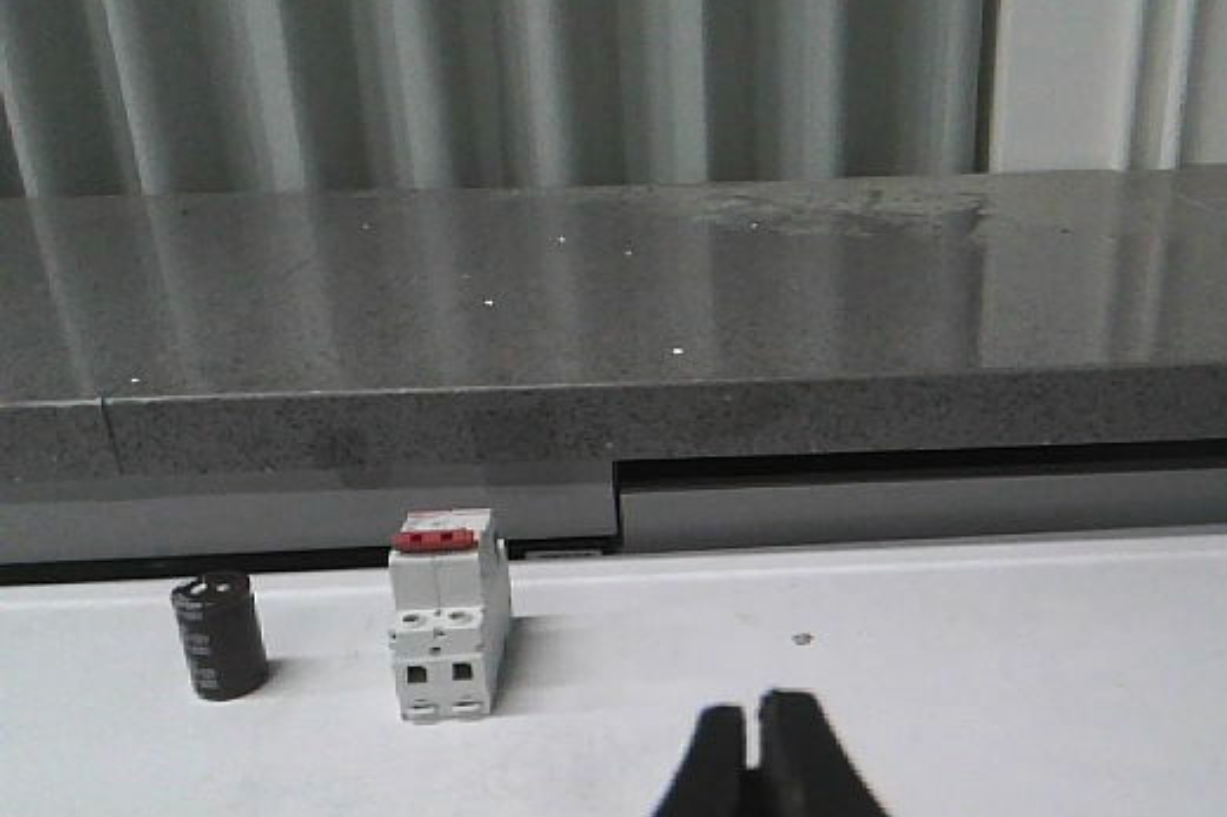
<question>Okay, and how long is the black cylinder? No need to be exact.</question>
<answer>approx. 2 in</answer>
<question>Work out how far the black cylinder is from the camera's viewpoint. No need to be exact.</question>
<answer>approx. 18 in</answer>
